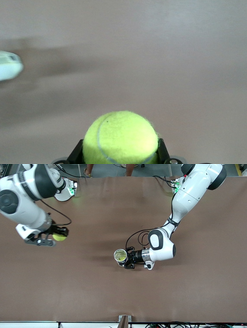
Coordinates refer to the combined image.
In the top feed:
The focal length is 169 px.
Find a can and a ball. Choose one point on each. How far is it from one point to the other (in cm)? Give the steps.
Can: at (5, 65), depth ≈ 38.3 cm
Ball: at (120, 147), depth ≈ 12.4 cm
Gap in the image plane ≈ 29.7 cm
Depth gap = 38.3 - 12.4 = 25.9 cm
Total distance = √(gap in the image plane² + depth gap²) = √(29.7² + 25.9²) = 39.4 cm
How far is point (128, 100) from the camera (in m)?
0.51
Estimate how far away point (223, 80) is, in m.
0.50
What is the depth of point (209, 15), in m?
0.45
